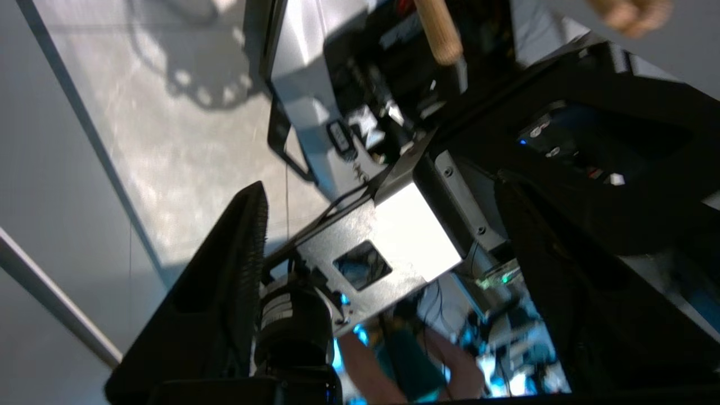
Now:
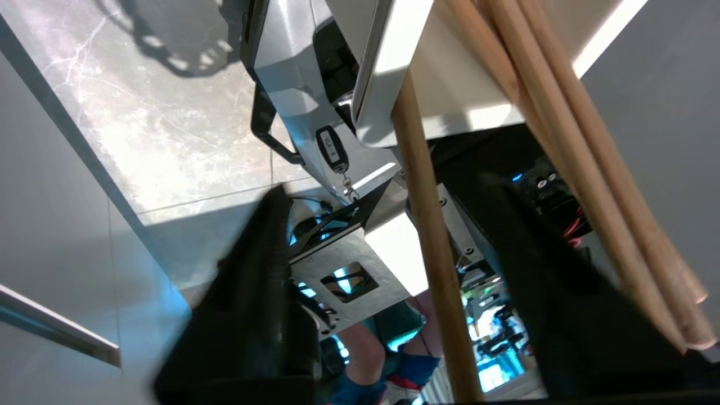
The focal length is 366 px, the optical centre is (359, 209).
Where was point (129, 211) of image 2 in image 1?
[150, 248]
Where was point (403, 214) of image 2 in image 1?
[411, 183]
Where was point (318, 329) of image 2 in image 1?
[332, 319]
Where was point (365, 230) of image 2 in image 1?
[375, 202]
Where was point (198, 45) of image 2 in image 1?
[222, 81]
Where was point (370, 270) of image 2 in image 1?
[383, 251]
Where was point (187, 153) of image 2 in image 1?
[207, 186]
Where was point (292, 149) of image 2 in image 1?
[305, 167]
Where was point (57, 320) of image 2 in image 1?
[71, 311]
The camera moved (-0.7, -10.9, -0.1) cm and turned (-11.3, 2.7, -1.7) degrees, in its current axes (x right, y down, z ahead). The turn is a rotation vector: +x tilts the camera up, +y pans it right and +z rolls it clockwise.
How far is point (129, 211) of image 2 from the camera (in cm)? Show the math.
In image 1: (150, 248)
Lens distortion: small
With the camera's turn undone = (150, 248) rotated by (11.3, -2.7, 1.7) degrees = (126, 169)
Disparity in y = 169 - 211 = -42 px
Pixels from centre = 169 - 209 = -40 px
Depth = (focal length * move down - pixels from centre * move ahead) / disparity = (366 * (-10.9) - (-40) * (-0.1)) / (-42) = (-3989.4 - 4) / (-42) = -3993.4 / (-42) = 95.1 cm
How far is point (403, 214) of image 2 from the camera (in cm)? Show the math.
In image 1: (411, 183)
Lens distortion: small
With the camera's turn undone = (411, 183) rotated by (11.3, -2.7, 1.7) degrees = (397, 110)
Disparity in y = 110 - 214 = -104 px
Pixels from centre = 110 - 209 = -99 px
Depth = (focal length * move down - pixels from centre * move ahead) / disparity = (366 * (-10.9) - (-99) * (-0.1)) / (-104) = (-3989.4 - 9.9) / (-104) = -3999.3 / (-104) = 38.5 cm
